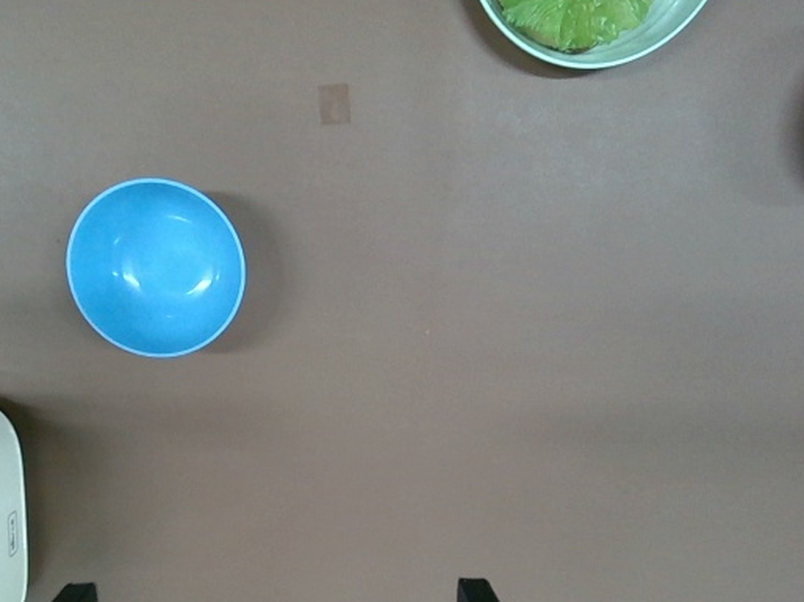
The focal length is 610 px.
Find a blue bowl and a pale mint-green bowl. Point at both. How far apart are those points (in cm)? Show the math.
Blue bowl: at (155, 258), depth ≈ 49.5 cm
Pale mint-green bowl: at (667, 13), depth ≈ 45.6 cm
Offset in the image plane ≈ 43.7 cm
Depth offset = 49.5 − 45.6 = 3.9 cm
Total distance = √(offset in the image plane² + depth offset²) = √(43.7² + 3.9²) = 43.9 cm
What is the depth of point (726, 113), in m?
0.483
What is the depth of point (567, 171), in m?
0.493
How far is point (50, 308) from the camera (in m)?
0.518
